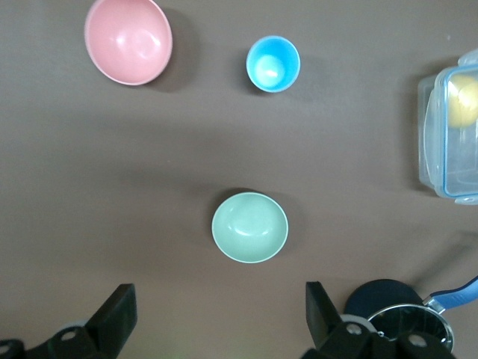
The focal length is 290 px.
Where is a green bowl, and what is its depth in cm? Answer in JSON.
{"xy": [249, 222], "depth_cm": 55.6}
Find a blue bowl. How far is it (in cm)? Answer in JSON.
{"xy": [272, 63], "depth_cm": 48.1}
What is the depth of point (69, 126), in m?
0.532
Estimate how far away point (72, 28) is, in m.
0.491
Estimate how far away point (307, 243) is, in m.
0.570
